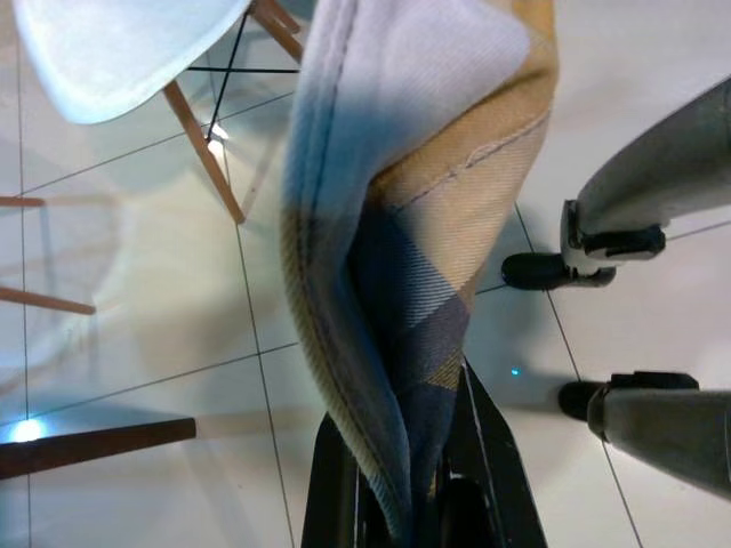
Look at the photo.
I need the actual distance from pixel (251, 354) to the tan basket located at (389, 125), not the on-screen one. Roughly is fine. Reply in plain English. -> The camera can't see the tan basket from here.
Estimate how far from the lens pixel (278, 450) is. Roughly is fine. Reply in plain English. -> In this image, the depth of pixel (278, 450) is roughly 87cm.
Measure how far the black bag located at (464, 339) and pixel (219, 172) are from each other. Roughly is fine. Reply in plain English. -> I don't see the black bag anywhere in the frame.
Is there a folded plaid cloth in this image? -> Yes
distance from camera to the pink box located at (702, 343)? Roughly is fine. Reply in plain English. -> I can't spot any pink box.
